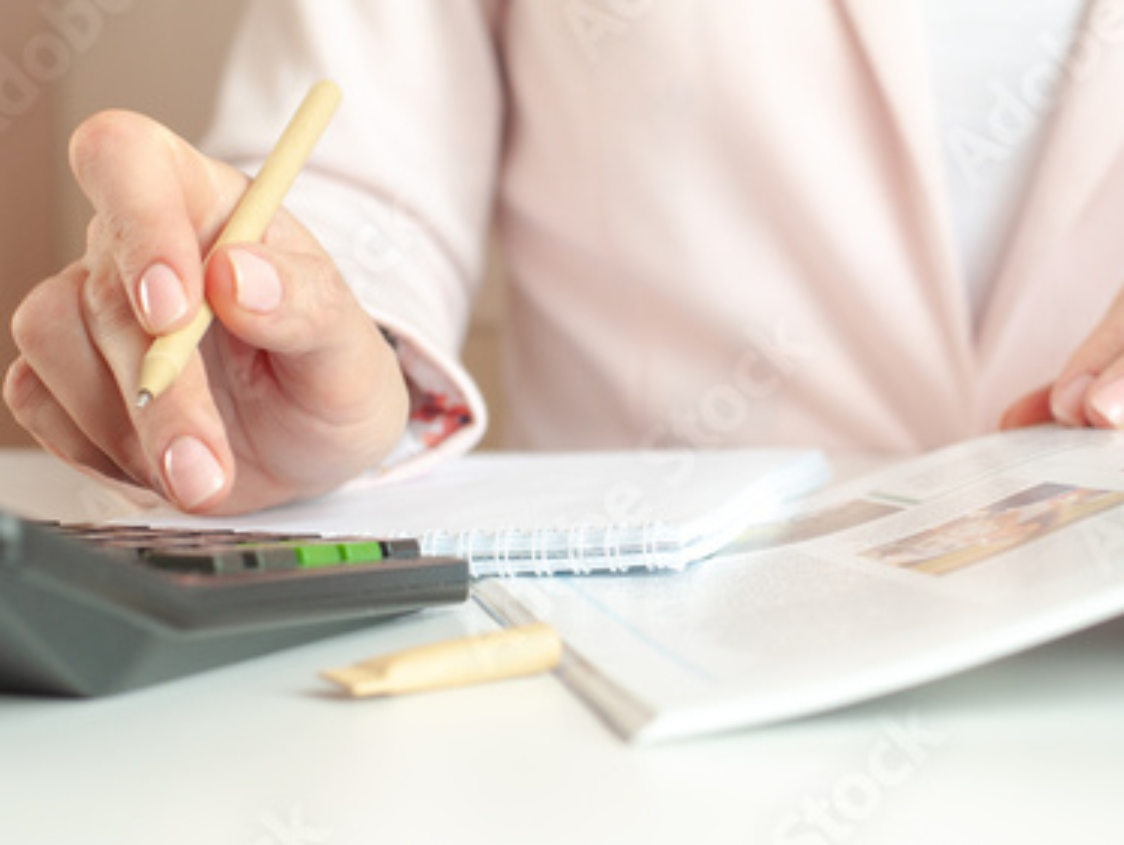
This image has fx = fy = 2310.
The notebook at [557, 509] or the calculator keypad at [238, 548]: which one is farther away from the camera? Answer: The notebook.
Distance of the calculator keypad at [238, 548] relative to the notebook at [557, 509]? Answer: 14.6 centimeters.
